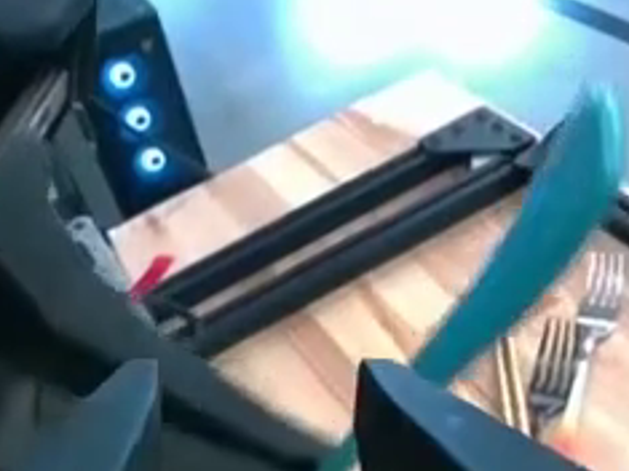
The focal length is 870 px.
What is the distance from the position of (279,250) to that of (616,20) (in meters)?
2.103

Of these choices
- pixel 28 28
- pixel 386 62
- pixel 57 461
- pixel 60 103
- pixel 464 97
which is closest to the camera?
pixel 57 461

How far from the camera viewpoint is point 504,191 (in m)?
0.639

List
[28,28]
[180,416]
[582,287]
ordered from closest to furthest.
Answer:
1. [180,416]
2. [28,28]
3. [582,287]

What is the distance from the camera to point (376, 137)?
724mm

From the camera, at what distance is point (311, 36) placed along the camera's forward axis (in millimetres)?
2800

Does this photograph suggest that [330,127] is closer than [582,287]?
No

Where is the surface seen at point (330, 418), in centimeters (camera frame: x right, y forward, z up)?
(0.8, 52.1, -10.9)

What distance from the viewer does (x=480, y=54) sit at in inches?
98.12

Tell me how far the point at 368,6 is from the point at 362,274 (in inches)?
94.40

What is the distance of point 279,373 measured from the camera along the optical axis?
55.8cm

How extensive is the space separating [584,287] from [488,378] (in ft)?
0.291

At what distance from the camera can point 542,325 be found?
21.33 inches

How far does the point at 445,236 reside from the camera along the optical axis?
62.2 centimetres

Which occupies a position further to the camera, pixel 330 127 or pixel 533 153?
pixel 330 127

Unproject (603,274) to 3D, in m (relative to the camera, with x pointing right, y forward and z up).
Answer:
(0.174, 0.560, -0.024)

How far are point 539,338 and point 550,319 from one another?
0.016 m

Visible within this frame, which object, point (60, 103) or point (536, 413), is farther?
point (536, 413)

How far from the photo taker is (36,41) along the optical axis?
0.546 ft

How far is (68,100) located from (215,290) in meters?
0.432

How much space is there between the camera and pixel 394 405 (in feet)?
0.315

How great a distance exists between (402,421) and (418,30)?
2.676m

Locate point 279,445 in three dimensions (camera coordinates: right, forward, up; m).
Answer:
(-0.006, 0.141, -0.034)
